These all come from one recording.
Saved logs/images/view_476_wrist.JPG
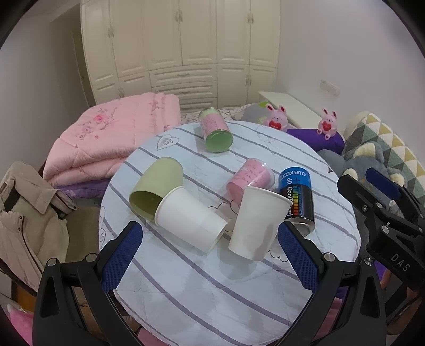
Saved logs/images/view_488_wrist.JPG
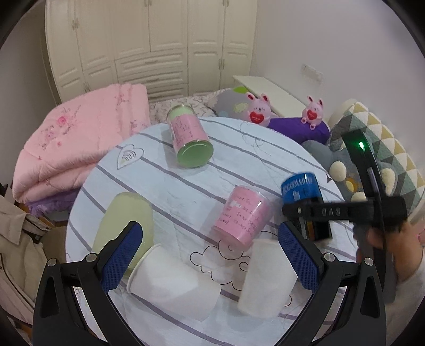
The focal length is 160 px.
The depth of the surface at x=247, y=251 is 20.9 cm.
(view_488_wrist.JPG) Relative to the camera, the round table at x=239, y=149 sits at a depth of 34.7 cm.
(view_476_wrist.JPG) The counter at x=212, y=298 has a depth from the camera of 17.3 cm.
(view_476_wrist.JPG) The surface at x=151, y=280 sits 18.6 cm from the camera.
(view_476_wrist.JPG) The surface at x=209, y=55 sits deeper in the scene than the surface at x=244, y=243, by 134.3 cm.
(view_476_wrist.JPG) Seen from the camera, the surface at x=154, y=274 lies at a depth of 19.4 cm.
